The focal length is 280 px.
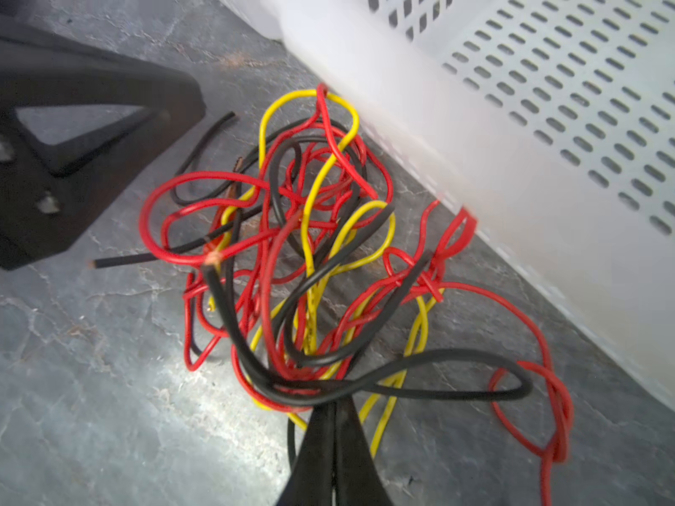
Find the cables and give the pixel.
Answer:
[309, 245]

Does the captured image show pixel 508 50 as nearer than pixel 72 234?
No

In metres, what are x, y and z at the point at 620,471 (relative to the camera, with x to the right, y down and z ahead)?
(0.118, 0.086, 0.124)

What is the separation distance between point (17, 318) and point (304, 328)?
192 mm

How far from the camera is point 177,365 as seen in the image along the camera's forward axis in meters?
0.154

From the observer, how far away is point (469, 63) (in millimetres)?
162

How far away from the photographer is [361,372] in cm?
14.3

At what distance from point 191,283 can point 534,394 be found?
0.178 meters

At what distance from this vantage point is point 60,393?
0.158 metres

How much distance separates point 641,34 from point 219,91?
0.248 m

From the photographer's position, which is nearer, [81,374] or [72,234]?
[72,234]

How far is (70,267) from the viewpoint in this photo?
173 millimetres

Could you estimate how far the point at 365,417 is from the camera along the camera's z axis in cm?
13.9

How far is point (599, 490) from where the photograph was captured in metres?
0.124

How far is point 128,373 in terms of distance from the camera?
156 mm

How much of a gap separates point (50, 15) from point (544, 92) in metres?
0.370

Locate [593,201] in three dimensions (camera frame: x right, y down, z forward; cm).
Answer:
(4.0, -0.8, 4.5)

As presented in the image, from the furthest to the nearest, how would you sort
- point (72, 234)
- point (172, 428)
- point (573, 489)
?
point (172, 428) → point (573, 489) → point (72, 234)
